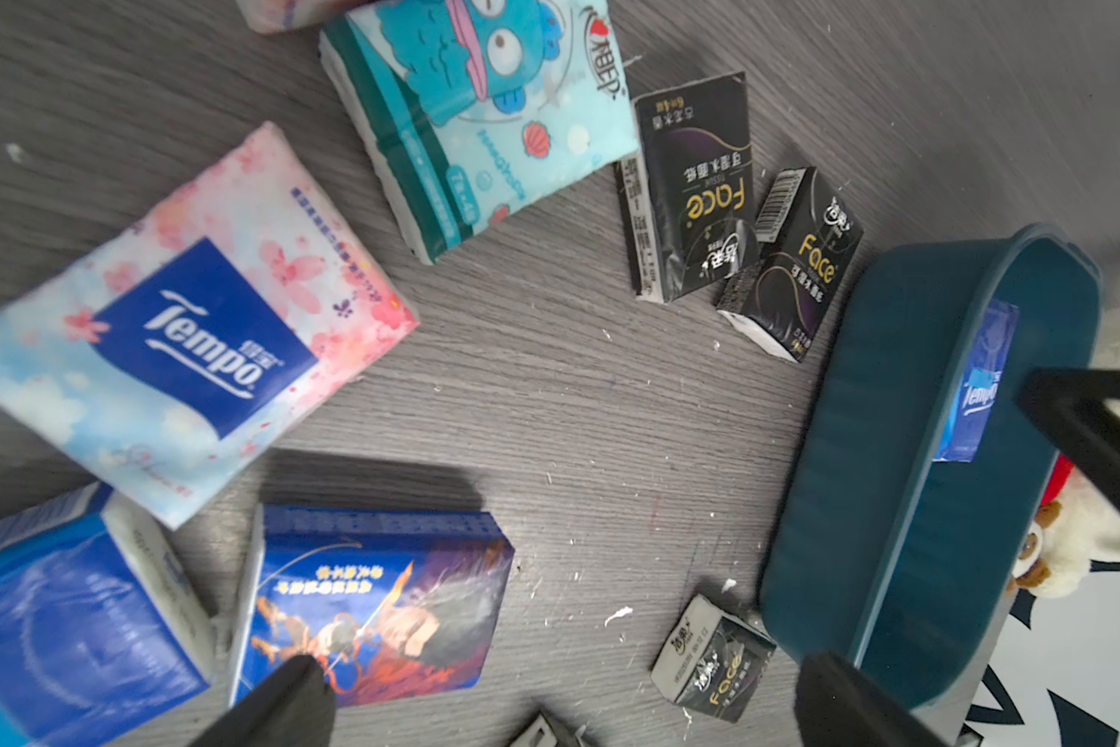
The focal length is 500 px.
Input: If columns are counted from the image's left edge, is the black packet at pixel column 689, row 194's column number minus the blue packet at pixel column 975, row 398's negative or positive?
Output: negative
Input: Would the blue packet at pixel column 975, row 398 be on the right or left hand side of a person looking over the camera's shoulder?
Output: right
